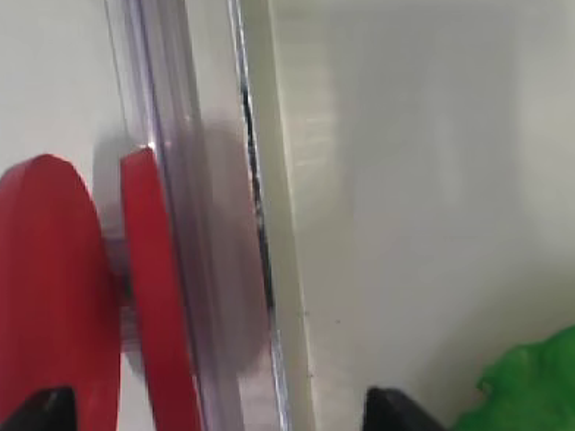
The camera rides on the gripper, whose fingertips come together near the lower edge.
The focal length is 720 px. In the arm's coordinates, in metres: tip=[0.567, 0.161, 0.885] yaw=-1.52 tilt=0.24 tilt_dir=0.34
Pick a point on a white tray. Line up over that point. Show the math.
White tray: at (402, 153)
Spot straight below the gripper: (236, 296)
Gap right in the picture ≈ 0.048 m
Gap up in the picture ≈ 0.043 m
Picture right, in the arm's axes = (cos(yaw), sin(yaw)) = (cos(-1.52), sin(-1.52)) = (0.051, -0.999)
Picture up, in the arm's axes = (-sin(yaw), cos(yaw)) = (0.999, 0.051)
Move = gap right × picture right + gap up × picture up = 0.048 × (0.051, -0.999) + 0.043 × (0.999, 0.051) = (0.045, -0.046) m
Goal = tip + move = (0.567, 0.161) + (0.045, -0.046) = (0.612, 0.115) m
Length of the move = √(0.045² + (-0.046)²) = 0.064 m
Lined up to begin with (within 0.02 m)? 0.064 ≥ 0.02, so no
